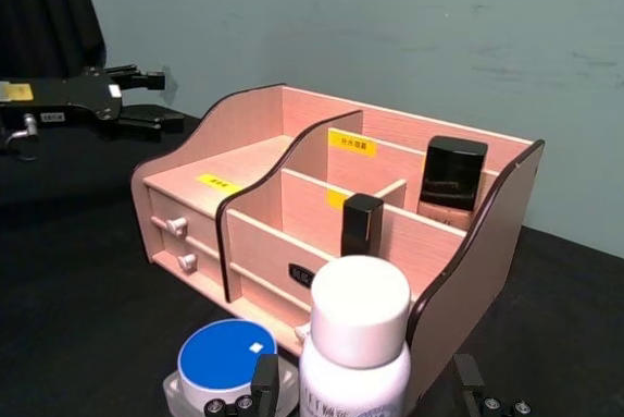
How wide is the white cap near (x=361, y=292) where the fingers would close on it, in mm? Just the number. 34
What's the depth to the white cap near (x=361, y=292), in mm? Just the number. 150
